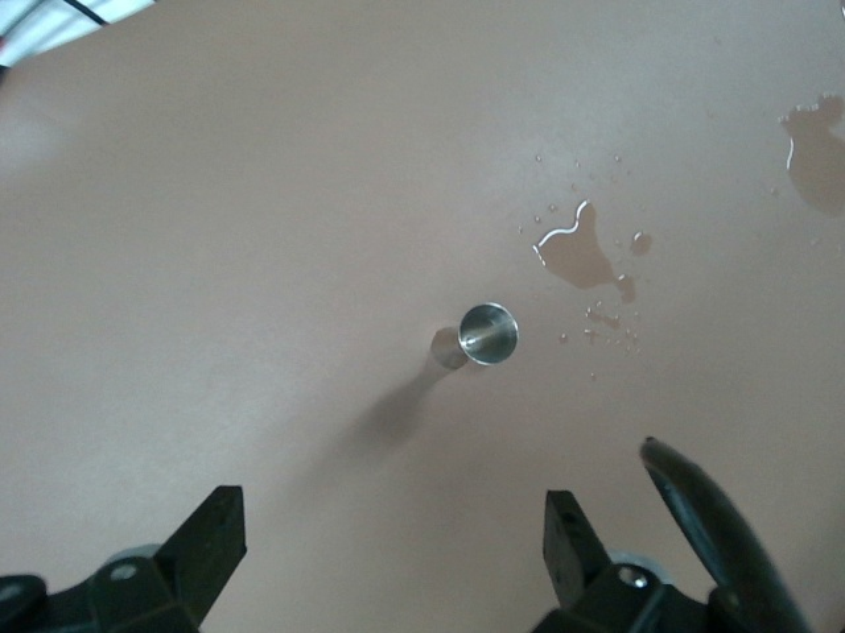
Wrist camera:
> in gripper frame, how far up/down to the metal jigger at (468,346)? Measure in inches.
The gripper should go 0.9 inches up.
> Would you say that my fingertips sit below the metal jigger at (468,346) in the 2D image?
Yes.
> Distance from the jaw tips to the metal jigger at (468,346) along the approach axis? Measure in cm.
Still 24.4 centimeters.
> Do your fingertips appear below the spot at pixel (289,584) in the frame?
No.
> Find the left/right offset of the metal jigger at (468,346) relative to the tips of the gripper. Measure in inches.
From here, 1.7 inches right.
